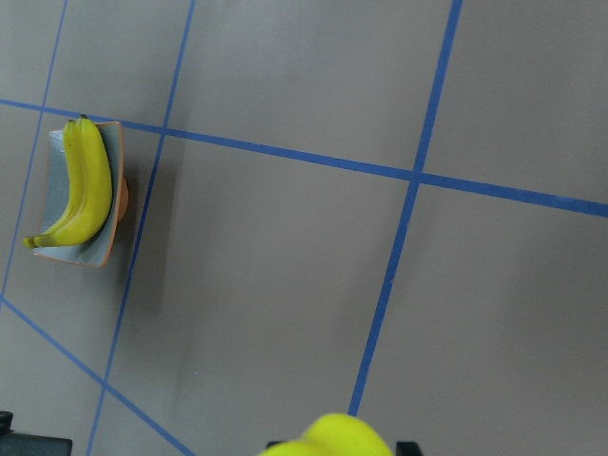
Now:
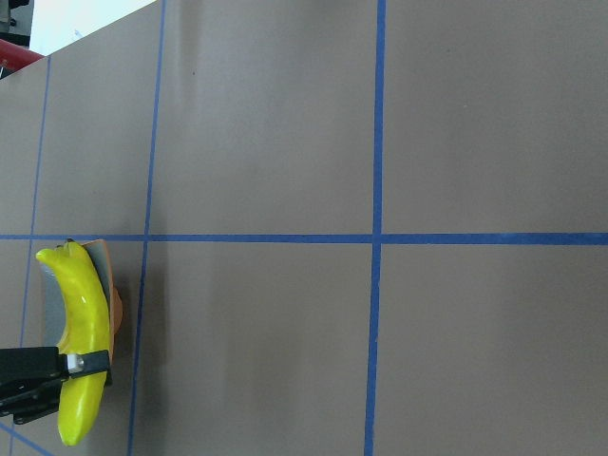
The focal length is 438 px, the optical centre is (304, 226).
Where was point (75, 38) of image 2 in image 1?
out of view
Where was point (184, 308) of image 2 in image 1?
[193, 211]
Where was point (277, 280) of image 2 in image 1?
[298, 201]
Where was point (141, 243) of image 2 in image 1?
[157, 136]
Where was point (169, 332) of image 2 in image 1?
[174, 232]
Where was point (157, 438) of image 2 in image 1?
[145, 332]
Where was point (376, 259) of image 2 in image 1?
[410, 198]
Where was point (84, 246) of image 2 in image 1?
[97, 126]
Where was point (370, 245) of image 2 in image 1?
[406, 182]
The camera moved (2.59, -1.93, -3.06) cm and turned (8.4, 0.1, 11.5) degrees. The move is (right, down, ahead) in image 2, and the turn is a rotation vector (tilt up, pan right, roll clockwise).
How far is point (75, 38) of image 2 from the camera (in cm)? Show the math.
Match in image 1: out of view, so can't triangulate
Depth ~ 108.9 cm
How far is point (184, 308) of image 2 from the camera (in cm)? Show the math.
Match in image 1: (193, 211)
Lens distortion: small
Corrected for the turn = (193, 211) rotated by (-8.4, -0.1, -11.5) degrees = (197, 298)
Shift in x = 197 - 184 = 13 px
Pixels from centre = 197 - 304 = -107 px
Depth = (focal length * move right - pixels from centre * move ahead) / shift = (438 * 2.59 - (-107) * (-3.06)) / 13 = (1134.42 - 327.42) / 13 = 807 / 13 = 62.1 cm
